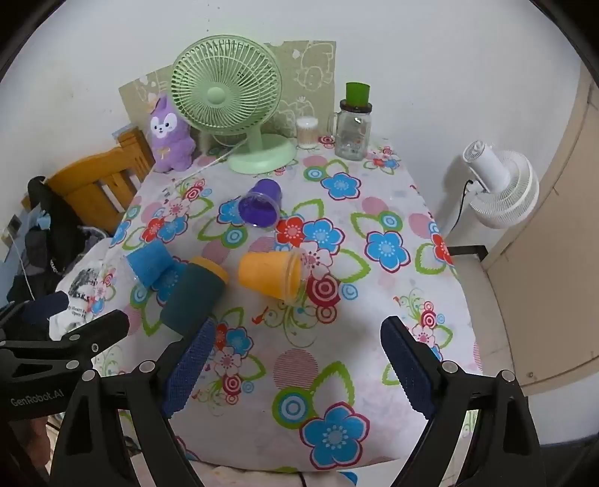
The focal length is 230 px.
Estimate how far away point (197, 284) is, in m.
0.291
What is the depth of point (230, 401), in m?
0.250
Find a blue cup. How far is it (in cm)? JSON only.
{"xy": [152, 259], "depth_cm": 32.7}
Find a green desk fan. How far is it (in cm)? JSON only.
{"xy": [225, 80], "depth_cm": 28.4}
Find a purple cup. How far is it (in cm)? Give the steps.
Pixel: (258, 206)
Edges: (257, 227), (262, 179)
Apparent size = sqrt((262 - 257)^2 + (227 - 179)^2) = 48 px
Actual size: about 8.7 cm
Distance from the camera = focal length * actual size / apparent size = 230 * 8.7 / 48 = 41.7 cm
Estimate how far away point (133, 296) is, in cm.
34.0
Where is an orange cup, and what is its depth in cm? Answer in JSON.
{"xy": [277, 274], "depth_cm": 28.2}
